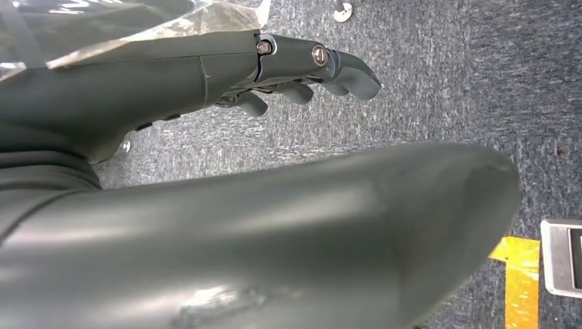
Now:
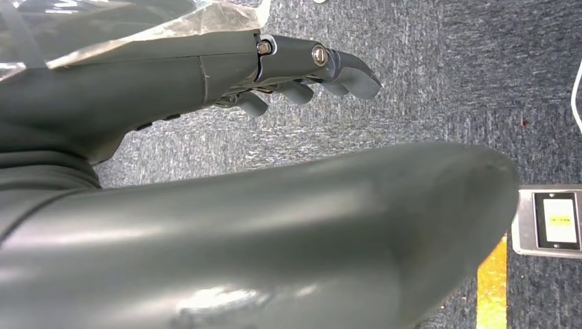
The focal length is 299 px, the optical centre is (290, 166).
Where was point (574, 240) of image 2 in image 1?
out of view
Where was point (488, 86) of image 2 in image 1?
[518, 112]
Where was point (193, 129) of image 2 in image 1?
[210, 144]
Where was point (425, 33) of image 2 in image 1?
[450, 55]
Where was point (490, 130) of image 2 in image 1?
[520, 159]
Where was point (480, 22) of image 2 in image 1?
[510, 45]
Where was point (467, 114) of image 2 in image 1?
[494, 141]
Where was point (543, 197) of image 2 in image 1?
[580, 233]
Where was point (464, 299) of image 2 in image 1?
out of view
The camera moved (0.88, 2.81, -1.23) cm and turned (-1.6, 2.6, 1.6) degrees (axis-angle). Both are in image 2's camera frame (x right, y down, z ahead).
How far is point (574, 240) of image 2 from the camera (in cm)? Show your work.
Same point in image 1: out of view, so can't triangulate
Depth ≈ 47.1 cm
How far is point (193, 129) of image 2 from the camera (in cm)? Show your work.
Same point in image 1: (210, 144)
Lens distortion: small
With the camera's turn undone = (210, 144) rotated by (1.6, -2.6, -1.6) degrees = (194, 138)
Disparity in y = 138 - 129 = 9 px, too small to triangulate
Depth ≈ 96.5 cm
